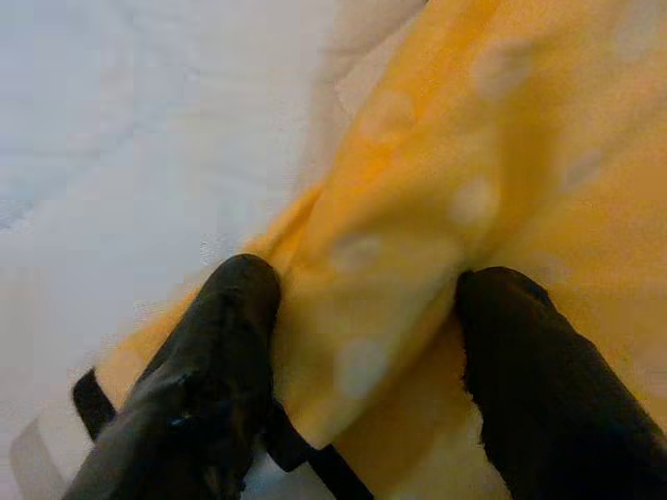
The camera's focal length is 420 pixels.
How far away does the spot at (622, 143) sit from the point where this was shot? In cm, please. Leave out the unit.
8.7
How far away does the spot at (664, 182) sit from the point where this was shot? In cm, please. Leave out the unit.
8.8
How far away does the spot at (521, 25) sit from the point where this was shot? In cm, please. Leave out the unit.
7.4
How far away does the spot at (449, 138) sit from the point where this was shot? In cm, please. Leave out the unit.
7.8
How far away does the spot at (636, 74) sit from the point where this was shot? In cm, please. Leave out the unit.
8.3
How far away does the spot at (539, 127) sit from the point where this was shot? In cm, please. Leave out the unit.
8.4
